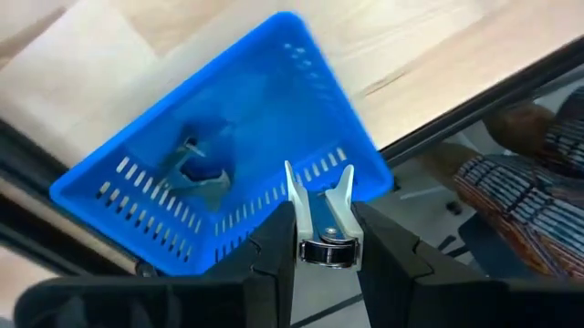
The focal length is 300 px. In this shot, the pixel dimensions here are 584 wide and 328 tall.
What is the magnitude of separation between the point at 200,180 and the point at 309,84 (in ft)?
0.347

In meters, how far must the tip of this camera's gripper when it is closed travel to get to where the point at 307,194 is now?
0.010

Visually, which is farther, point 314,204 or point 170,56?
point 170,56

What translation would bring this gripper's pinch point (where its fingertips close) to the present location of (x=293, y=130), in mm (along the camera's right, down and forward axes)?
(-11, -44, 97)

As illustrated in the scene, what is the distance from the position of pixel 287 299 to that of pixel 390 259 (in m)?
0.031

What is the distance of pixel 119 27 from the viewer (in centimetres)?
16.2

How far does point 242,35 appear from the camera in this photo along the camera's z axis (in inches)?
6.72

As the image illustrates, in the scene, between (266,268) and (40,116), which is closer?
(266,268)

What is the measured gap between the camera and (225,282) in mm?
35

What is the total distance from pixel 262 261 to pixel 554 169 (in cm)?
58.2

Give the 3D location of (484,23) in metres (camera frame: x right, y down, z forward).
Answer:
(0.119, -0.090, 0.183)

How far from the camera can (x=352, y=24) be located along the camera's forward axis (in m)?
0.175

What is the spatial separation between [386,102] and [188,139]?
139 mm

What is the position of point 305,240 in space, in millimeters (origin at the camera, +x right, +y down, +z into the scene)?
(3, 21, 84)

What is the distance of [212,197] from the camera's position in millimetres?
225

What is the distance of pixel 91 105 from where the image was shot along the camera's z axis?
0.601 ft

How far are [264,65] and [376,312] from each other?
14.8 cm

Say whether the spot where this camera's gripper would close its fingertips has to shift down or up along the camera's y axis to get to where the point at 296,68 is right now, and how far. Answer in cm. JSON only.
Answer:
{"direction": "up", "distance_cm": 8.0}

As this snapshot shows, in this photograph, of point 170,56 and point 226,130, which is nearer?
point 170,56

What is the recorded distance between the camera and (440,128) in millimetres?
219

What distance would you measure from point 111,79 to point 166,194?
83 millimetres

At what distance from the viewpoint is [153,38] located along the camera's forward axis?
167 millimetres

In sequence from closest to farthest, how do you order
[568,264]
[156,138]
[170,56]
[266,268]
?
[266,268]
[170,56]
[156,138]
[568,264]

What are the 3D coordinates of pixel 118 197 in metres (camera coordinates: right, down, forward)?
(-0.107, 0.019, 0.179)

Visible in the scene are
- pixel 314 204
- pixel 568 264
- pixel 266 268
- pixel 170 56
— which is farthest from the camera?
pixel 568 264

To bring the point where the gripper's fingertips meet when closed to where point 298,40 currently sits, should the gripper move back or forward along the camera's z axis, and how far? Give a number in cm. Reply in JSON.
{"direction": "forward", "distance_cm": 2.7}

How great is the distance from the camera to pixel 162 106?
13.9 cm
